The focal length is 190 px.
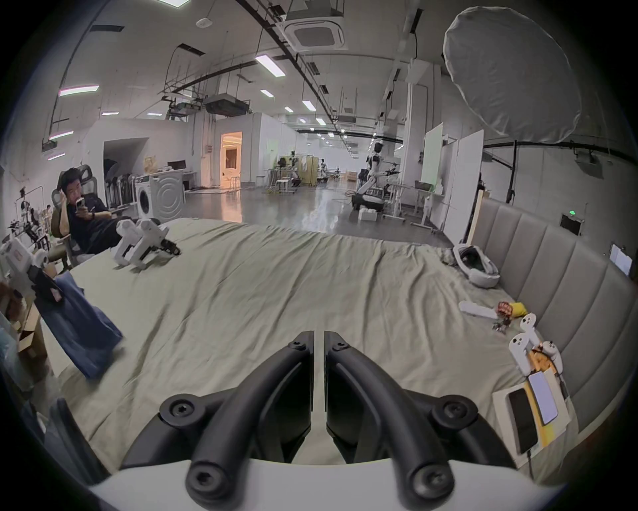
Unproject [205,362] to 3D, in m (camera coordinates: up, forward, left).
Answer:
(-0.200, 0.280, 0.214)

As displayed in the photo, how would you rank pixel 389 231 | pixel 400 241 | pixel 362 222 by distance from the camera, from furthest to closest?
pixel 362 222 > pixel 389 231 > pixel 400 241

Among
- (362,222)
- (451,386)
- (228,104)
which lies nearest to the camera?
(451,386)

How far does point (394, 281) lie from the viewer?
0.601 m

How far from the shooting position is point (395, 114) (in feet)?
16.711

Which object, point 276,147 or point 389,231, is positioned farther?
point 276,147

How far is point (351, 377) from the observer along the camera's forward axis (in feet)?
0.214

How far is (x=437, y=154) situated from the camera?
2885 millimetres

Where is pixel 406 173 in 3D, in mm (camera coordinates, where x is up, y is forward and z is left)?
(2373, 4747, -2502)

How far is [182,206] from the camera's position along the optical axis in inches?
88.89

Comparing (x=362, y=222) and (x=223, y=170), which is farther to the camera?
(x=223, y=170)

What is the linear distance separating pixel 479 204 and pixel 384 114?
6908 mm

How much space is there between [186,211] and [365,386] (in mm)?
4744

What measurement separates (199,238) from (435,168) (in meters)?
3.941

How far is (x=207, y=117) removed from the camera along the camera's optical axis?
506.8cm

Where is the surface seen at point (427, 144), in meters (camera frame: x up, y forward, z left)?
(2.521, 3.357, -2.458)

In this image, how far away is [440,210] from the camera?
10.399 ft

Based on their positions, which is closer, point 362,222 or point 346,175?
point 362,222

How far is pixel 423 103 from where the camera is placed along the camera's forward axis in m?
3.846

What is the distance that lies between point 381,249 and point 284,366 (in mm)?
837

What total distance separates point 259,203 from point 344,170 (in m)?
3.560

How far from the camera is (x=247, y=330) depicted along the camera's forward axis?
0.371 metres

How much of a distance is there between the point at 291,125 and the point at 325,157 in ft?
6.668
